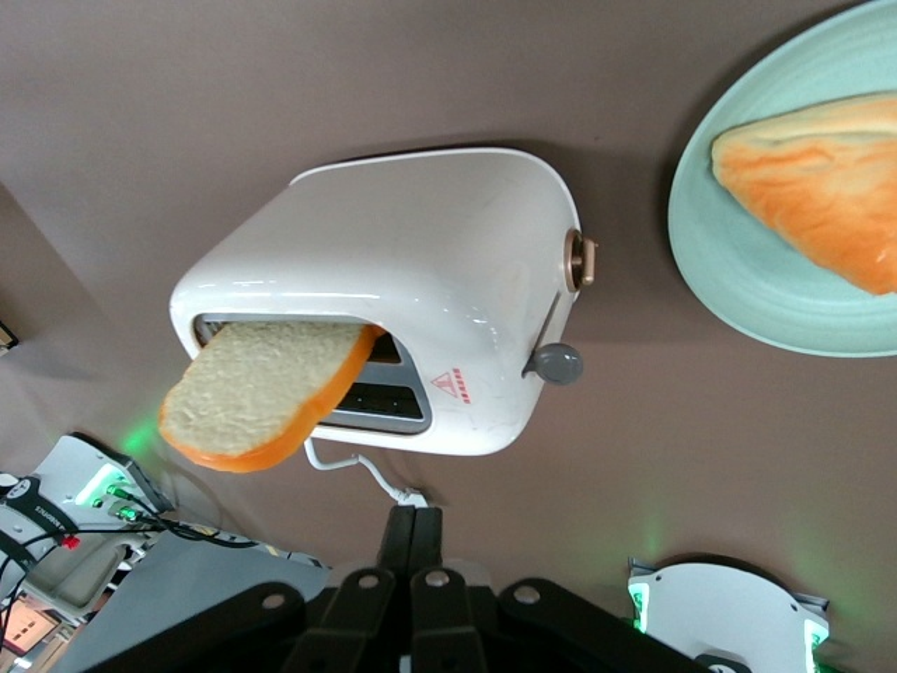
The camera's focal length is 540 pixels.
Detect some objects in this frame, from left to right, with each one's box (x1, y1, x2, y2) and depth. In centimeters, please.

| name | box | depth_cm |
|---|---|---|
| bread slice | [160, 321, 381, 473] | 27.4 |
| white toaster | [171, 149, 594, 454] | 25.6 |
| light green plate | [669, 0, 897, 358] | 33.9 |
| bread slice | [712, 93, 897, 294] | 26.1 |

